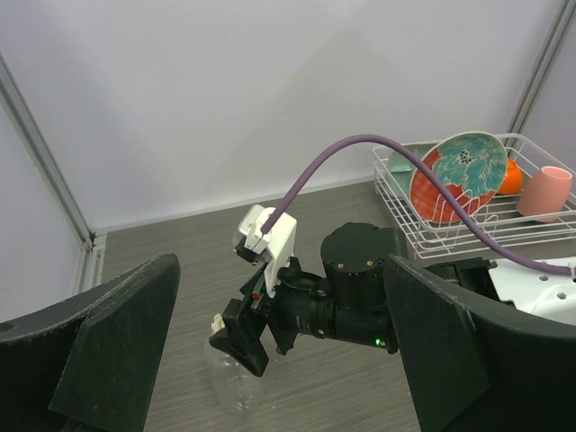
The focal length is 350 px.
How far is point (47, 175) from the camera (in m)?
0.702
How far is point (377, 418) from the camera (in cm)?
49.9
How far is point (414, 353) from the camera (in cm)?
11.5
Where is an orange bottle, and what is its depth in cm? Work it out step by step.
Position in the image: (510, 186)
Edges: (508, 194), (517, 166)
Size in pixels = √((517 − 508)² + (194 − 166)²) = 29 px
True size ≈ 7.5 cm
Distance from the camera = focal length × true size ÷ size in pixels = 350 × 7.5 ÷ 29 = 90.5 cm
